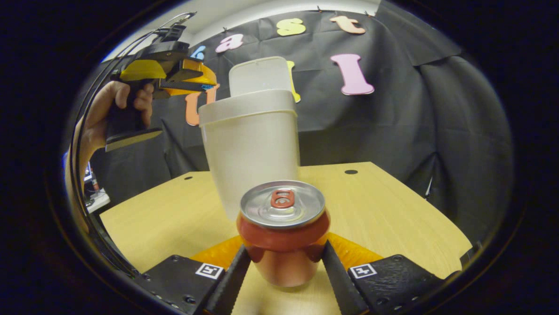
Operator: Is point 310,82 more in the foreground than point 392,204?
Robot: no
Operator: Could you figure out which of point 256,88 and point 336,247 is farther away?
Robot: point 256,88
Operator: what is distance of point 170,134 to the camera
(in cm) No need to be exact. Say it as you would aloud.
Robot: ninety-seven centimetres
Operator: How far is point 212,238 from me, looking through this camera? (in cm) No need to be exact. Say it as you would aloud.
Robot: twenty-five centimetres
